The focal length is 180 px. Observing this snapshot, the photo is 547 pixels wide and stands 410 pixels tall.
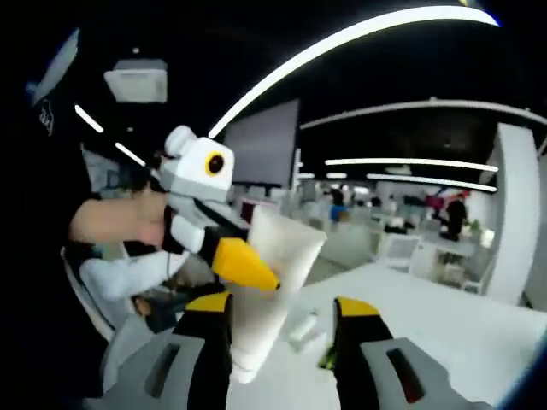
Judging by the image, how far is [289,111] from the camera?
61.9 centimetres

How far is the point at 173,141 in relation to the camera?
14.9 cm

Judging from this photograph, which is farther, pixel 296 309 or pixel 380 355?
pixel 296 309

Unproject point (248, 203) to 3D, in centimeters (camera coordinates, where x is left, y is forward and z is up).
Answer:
(18.4, 91.8, 5.2)

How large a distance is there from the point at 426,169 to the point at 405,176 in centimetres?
69.4

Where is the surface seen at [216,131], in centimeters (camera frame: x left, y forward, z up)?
(157.2, 370.5, 192.9)

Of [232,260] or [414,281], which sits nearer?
[232,260]

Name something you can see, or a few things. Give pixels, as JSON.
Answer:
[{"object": "tube", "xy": [262, 316]}]

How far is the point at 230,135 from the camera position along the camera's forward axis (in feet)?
3.15

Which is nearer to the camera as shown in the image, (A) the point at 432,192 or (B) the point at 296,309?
(B) the point at 296,309

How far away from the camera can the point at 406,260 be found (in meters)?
1.62

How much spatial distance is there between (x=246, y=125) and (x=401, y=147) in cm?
427.7

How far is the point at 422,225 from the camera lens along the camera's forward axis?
135.67 inches

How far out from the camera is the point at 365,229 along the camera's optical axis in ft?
8.39

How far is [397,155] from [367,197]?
1555 mm

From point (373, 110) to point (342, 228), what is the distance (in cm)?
203.7

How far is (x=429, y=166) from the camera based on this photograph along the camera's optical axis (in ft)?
11.78

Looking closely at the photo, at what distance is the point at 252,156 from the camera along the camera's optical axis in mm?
765
